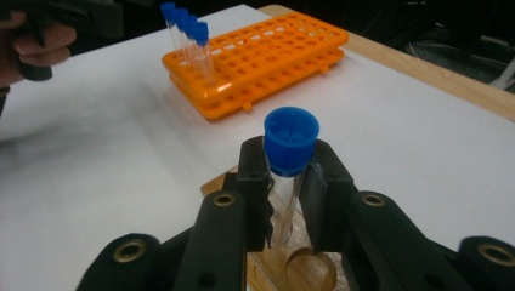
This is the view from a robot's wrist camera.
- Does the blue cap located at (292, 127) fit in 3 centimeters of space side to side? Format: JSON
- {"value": true}
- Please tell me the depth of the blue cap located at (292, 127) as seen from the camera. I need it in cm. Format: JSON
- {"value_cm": 7.3}
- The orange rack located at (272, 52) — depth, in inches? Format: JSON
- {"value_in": 13.7}
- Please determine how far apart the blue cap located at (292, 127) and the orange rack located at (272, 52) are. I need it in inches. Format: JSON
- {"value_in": 11.7}
